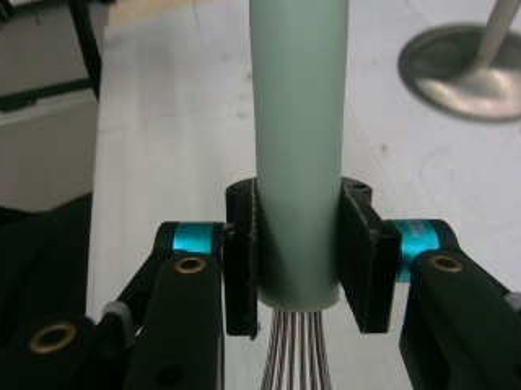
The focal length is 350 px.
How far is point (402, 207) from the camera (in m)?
0.27
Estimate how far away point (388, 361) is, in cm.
21.5
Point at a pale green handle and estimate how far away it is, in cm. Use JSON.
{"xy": [298, 26], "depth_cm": 8.1}
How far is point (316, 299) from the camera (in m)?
0.10
